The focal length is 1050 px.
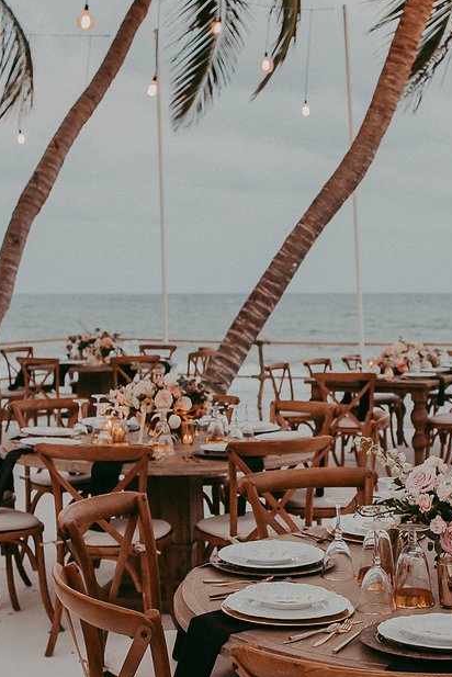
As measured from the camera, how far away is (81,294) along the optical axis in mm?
50290

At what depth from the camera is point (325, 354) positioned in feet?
92.0

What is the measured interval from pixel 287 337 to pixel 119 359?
22.5m

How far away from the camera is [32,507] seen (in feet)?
17.5

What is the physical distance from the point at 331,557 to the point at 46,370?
7.08m

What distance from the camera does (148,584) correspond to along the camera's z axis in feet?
9.82

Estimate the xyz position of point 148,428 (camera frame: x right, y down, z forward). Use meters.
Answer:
(-0.35, 0.41, 4.91)

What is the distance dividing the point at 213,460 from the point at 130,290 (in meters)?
45.6

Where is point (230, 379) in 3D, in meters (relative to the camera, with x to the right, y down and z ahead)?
(0.04, 0.25, 6.39)

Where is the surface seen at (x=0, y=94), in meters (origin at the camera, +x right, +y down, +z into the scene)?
(-2.03, -2.22, 9.80)

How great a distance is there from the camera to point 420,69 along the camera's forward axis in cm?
718

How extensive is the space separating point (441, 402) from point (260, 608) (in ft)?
22.8

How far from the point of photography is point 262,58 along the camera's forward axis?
766 cm

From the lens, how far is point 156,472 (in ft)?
14.5

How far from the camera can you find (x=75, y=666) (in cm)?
415

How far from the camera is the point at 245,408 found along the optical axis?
1080 cm

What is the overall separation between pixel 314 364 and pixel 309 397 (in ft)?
7.78
